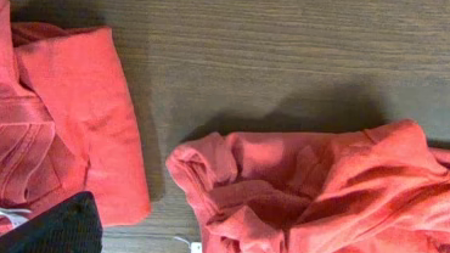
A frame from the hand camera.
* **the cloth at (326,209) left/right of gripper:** Right.
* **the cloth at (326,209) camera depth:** 30.6 cm.
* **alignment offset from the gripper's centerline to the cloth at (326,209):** Right by 3.4 cm, then down by 15.8 cm.
